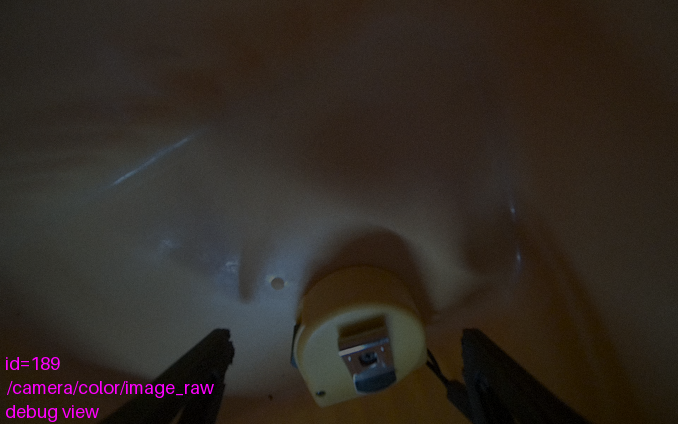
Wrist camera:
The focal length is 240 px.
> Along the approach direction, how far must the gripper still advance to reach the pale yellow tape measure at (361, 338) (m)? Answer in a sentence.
Along the tool axis, the pale yellow tape measure at (361, 338) sits beyond the tool tip by 0.005 meters.
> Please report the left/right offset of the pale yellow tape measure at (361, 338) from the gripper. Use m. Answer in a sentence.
Seen from the wrist camera, the pale yellow tape measure at (361, 338) is offset from the fingertips by 0.009 meters to the right.
